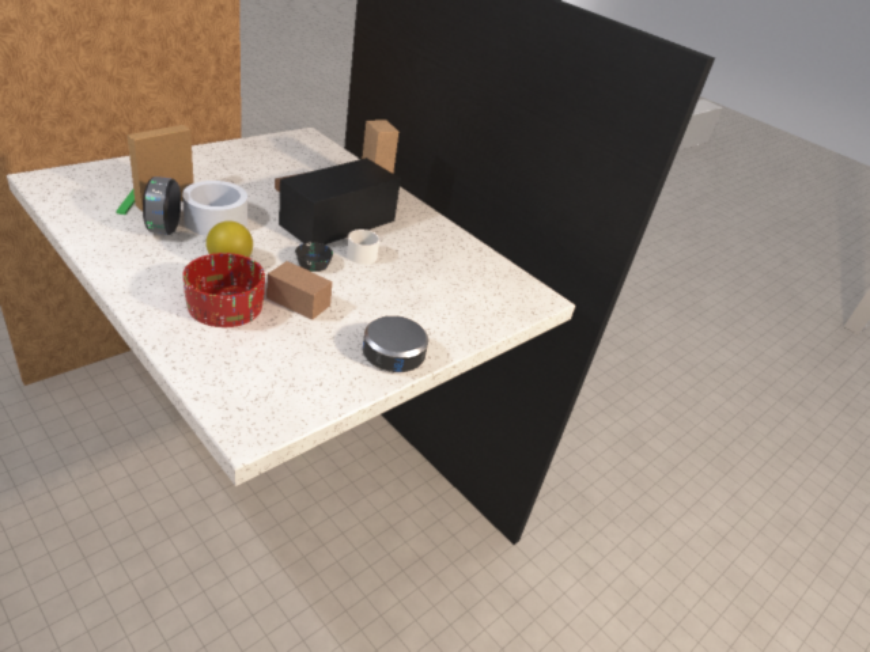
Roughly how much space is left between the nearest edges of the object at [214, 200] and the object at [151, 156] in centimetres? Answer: Approx. 3.4 cm
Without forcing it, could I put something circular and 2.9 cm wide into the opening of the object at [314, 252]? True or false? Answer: True
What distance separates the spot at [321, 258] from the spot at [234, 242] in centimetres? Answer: Approx. 14.3 cm
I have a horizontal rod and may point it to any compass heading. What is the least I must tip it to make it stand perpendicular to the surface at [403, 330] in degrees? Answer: Approx. 90 degrees
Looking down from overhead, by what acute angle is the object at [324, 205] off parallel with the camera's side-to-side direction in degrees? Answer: Approx. 46 degrees
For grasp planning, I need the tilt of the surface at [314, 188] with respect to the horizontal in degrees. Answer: Approx. 0 degrees
